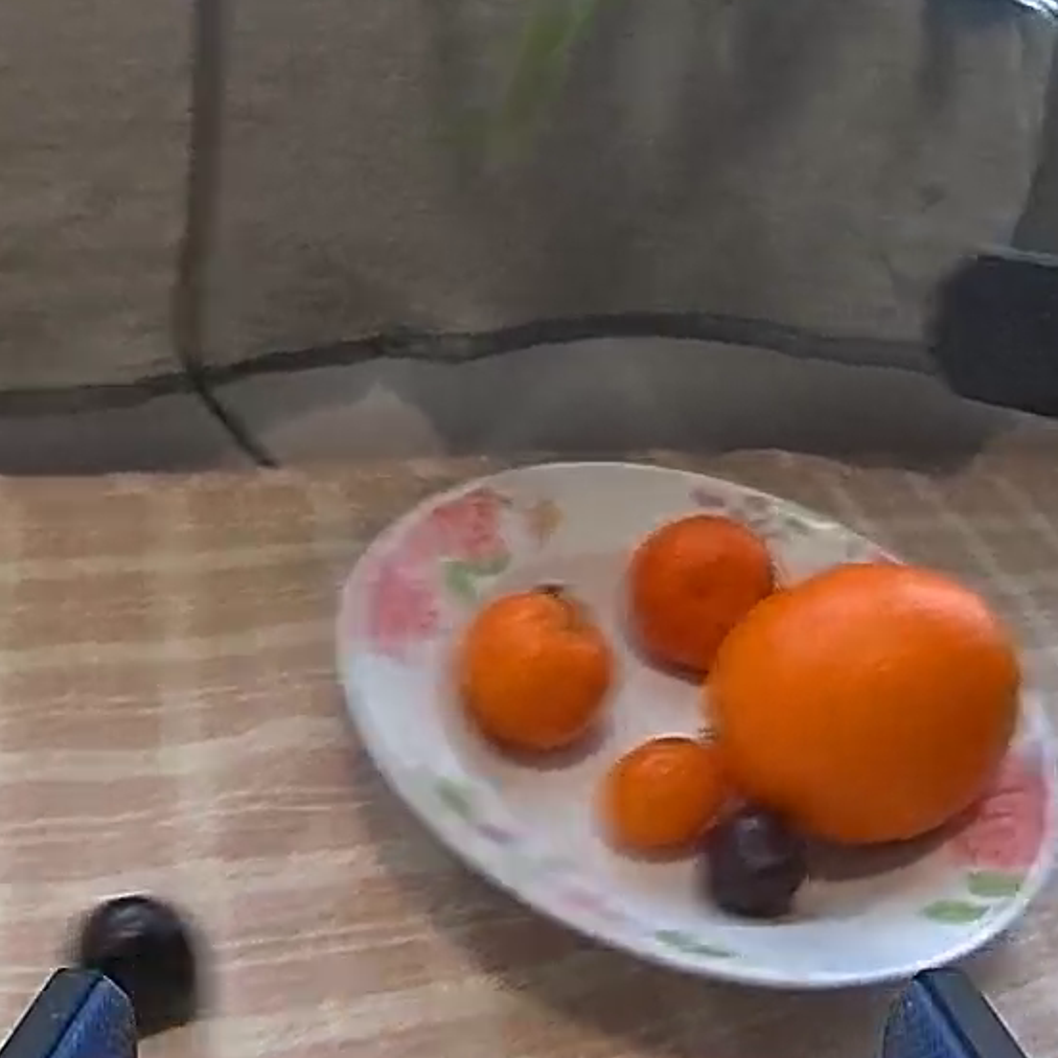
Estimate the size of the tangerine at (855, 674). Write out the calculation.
Actual size ≈ 6.3 cm
Endpoints: (816, 576), (920, 834)
Size in the image = √((920 − 816)² + (834 − 576)²) = 278 px
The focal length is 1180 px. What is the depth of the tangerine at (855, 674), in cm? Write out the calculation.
Distance from the camera = focal length × actual size ÷ size in the image = 1180 × 6.3 ÷ 278 = 26.7 cm
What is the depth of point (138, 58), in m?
0.292
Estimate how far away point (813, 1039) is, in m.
0.240
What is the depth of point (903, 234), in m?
0.388
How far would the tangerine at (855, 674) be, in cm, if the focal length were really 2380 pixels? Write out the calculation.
Distance from the camera = focal length × actual size ÷ size in the image = 2380 × 6.3 ÷ 278 = 53.9 cm
